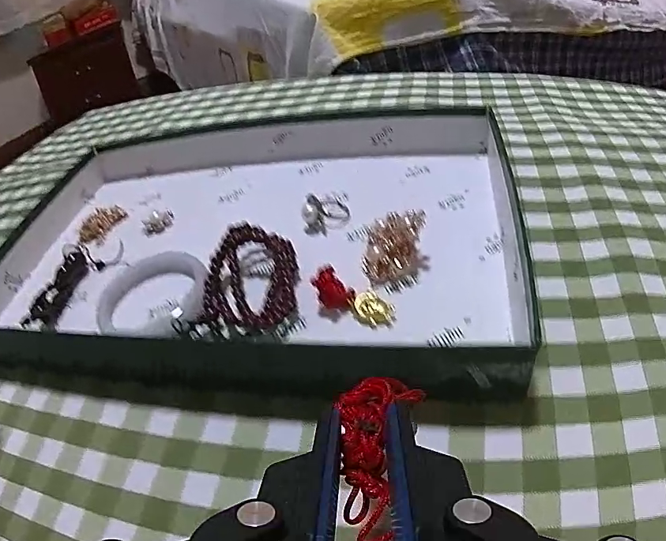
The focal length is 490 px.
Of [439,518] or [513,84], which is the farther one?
[513,84]

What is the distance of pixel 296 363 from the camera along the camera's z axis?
0.600 ft

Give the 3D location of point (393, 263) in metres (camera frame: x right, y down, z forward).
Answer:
(0.030, -0.004, 0.240)

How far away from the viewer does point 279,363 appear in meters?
0.185

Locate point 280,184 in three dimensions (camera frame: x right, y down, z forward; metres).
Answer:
(-0.037, -0.060, 0.334)

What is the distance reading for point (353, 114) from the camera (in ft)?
1.090

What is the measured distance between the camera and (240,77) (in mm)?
876

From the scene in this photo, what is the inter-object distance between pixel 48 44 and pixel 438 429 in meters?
2.437

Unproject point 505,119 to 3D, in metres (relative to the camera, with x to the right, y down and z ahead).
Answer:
(0.150, -0.135, 0.396)

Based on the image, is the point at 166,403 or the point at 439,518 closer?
the point at 439,518

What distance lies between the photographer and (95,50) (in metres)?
1.844

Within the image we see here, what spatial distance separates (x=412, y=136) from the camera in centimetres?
33.0

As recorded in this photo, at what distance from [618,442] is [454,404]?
69 millimetres

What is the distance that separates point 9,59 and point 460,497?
2.725 meters

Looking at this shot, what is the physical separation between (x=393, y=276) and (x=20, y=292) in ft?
0.854

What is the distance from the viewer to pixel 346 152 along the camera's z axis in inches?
13.68

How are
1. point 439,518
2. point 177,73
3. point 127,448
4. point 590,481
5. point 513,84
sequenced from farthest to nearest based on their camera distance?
point 177,73, point 513,84, point 127,448, point 590,481, point 439,518

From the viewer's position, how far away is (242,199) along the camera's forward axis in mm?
328

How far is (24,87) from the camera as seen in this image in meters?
2.024

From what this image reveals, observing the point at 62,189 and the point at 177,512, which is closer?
the point at 177,512

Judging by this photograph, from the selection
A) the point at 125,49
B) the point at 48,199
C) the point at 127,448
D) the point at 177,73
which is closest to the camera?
the point at 127,448

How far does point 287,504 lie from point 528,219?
0.784 feet

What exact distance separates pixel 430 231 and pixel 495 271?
4.9cm
